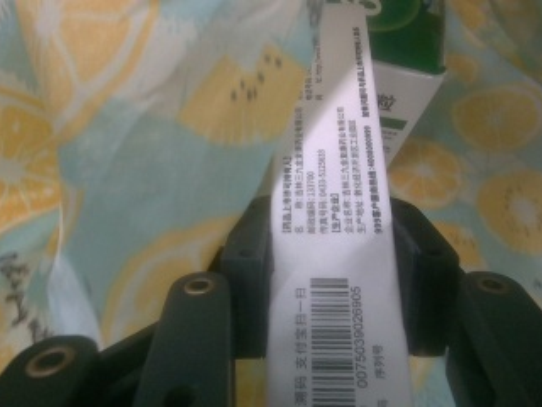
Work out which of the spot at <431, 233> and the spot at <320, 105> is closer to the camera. spot at <431, 233>
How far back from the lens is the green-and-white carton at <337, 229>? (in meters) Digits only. 0.078
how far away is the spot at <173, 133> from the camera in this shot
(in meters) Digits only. 0.101
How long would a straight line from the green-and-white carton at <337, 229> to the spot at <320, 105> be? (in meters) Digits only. 0.037
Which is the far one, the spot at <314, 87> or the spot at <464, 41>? spot at <464, 41>
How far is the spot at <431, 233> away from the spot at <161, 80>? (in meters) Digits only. 0.078
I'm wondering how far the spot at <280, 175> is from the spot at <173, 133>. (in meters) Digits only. 0.034
